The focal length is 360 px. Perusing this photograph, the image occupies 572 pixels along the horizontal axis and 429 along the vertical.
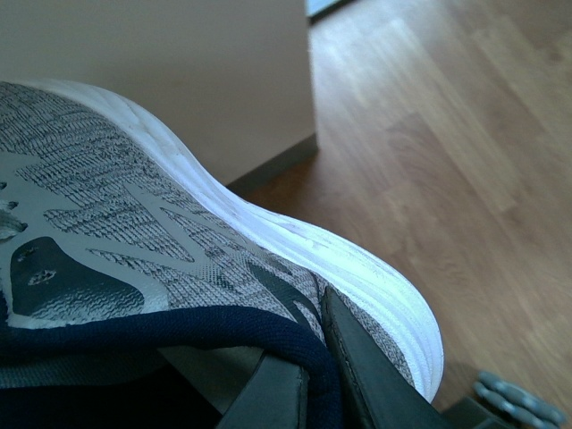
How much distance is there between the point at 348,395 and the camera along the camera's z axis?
69mm

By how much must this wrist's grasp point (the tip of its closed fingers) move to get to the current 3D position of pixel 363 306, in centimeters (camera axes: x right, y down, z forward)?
(1.8, 0.7, 1.9)

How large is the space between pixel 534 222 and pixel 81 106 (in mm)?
856

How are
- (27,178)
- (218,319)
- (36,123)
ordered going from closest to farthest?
(218,319), (27,178), (36,123)

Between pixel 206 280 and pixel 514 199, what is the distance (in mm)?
849

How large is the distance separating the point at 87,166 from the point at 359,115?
0.768 meters

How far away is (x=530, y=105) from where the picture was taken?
0.785 m

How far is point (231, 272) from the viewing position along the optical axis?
3.32 inches

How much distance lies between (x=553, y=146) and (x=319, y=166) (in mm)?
510

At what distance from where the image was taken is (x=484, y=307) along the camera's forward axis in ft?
2.414

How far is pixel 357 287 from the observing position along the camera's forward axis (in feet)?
0.421

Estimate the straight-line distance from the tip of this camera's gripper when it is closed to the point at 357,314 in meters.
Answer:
0.022

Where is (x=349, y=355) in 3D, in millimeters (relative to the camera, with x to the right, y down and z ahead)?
(13, 27, 71)

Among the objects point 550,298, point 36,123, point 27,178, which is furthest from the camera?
point 550,298

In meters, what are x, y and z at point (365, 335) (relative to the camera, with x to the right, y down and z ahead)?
(0.017, 0.025, 0.077)

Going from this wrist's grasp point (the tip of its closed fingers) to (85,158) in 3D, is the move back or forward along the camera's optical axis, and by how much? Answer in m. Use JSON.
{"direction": "forward", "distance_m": 0.024}

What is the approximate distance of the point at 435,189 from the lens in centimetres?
77.8

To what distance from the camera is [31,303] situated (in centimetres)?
7.2

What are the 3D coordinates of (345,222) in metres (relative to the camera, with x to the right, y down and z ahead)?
(0.131, 0.009, 0.788)

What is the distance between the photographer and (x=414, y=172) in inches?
31.03

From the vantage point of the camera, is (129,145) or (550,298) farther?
(550,298)

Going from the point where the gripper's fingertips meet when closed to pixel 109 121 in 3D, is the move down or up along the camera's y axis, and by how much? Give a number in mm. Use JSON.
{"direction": "up", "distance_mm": 64}

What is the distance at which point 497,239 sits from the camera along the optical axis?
75.1 centimetres

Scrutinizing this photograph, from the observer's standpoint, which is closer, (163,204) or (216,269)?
(216,269)

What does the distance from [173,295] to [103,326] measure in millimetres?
14

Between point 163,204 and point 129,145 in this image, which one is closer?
point 163,204

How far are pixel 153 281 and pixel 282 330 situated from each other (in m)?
0.030
